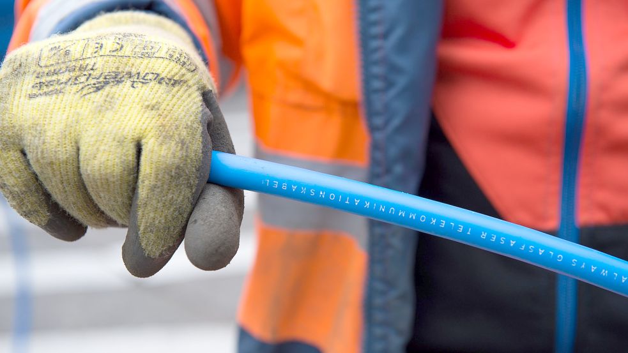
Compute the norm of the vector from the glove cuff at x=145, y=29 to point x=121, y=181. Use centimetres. 9.3 cm
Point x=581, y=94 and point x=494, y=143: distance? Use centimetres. 5.2 cm
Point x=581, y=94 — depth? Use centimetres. 44.9 cm
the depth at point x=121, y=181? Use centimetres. 39.6 cm
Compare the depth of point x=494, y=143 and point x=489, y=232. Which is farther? point x=494, y=143
